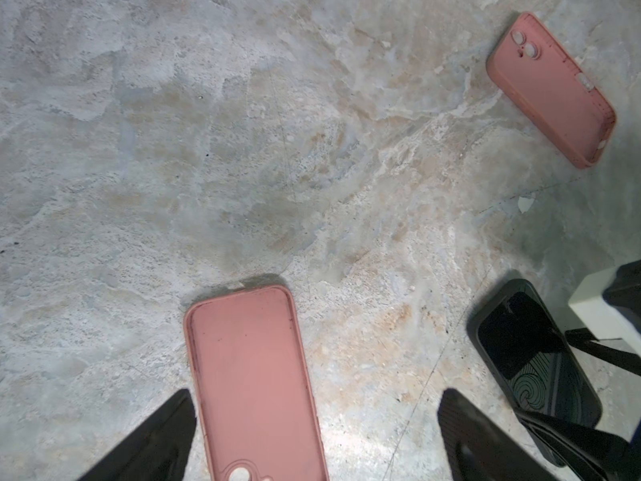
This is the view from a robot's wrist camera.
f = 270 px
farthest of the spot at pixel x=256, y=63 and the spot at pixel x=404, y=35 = The spot at pixel x=404, y=35
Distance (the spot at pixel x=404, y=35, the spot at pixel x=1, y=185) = 0.318 metres
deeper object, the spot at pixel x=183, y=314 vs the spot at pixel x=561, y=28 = The spot at pixel x=561, y=28
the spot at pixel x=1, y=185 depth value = 0.164 metres
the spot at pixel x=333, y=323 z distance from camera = 0.207 metres
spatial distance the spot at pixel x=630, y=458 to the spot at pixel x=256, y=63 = 0.333 metres
